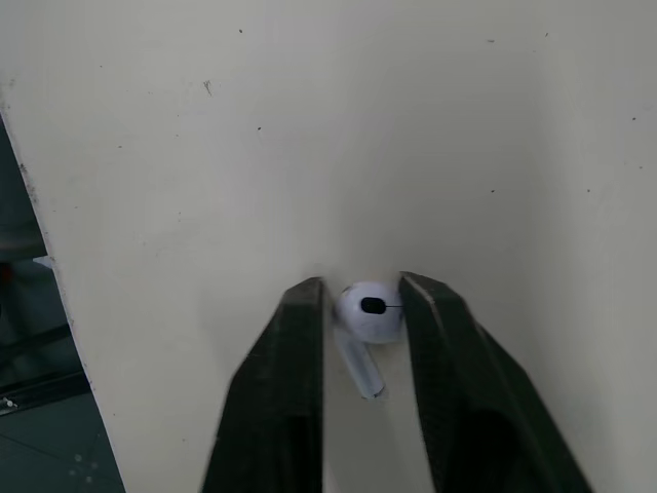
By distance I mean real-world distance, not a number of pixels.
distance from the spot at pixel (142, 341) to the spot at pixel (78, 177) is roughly 4.5cm
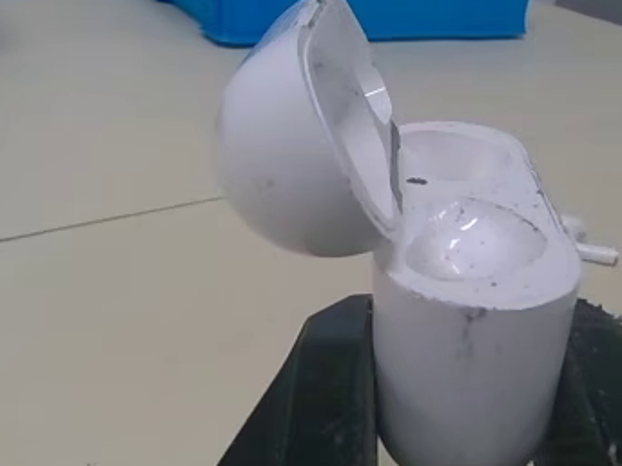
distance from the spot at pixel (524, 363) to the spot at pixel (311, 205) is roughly 2.5cm
